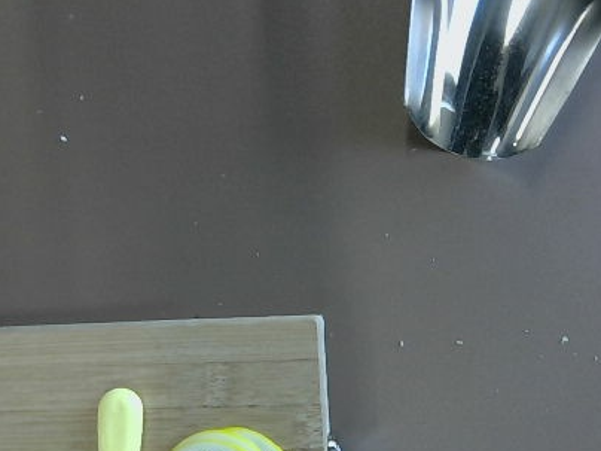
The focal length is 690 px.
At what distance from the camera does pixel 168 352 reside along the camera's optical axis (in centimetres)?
35.0

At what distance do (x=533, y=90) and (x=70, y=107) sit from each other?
23.7cm

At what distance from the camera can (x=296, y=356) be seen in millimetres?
340

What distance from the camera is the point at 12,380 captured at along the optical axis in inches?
14.28

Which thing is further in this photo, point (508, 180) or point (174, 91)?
point (174, 91)

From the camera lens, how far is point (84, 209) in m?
0.38

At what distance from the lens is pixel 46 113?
37.9 cm

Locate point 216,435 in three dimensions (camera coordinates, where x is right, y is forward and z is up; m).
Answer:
(-0.041, 0.333, -0.102)

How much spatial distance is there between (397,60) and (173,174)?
0.427 ft

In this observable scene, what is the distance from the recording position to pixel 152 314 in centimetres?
36.8

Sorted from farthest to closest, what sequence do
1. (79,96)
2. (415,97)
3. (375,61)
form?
(79,96) > (375,61) > (415,97)

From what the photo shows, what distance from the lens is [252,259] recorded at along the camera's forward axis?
0.36 m

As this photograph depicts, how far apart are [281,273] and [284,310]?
0.064 feet

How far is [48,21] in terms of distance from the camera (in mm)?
380

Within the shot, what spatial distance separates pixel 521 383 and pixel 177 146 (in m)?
0.21

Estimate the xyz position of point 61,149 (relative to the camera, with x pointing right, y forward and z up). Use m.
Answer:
(-0.126, 0.378, 0.040)

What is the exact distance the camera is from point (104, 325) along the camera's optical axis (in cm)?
35.9

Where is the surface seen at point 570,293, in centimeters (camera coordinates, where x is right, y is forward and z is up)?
(13.5, 33.3, -3.4)

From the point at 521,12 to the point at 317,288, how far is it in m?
0.17

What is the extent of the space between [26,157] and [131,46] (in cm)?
8.1

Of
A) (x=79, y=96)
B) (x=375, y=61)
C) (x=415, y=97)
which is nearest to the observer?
(x=415, y=97)

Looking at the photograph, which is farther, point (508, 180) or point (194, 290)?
point (194, 290)
